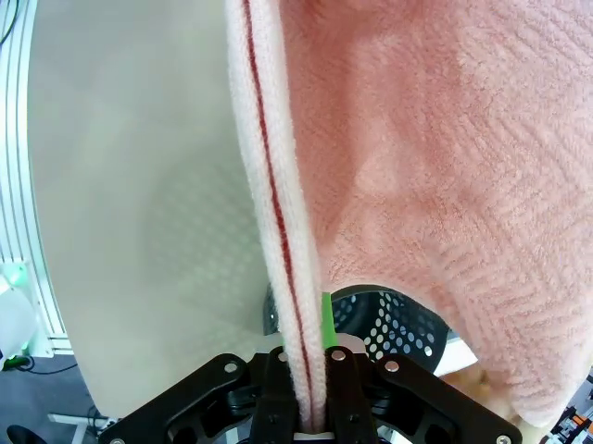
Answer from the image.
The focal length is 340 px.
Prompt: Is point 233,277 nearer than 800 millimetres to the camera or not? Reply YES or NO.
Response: YES

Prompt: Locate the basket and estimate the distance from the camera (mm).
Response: 389,324, 531 millimetres

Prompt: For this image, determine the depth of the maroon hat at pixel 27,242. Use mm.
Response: I can't spot any maroon hat.

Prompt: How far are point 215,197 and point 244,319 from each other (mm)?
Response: 211 millimetres

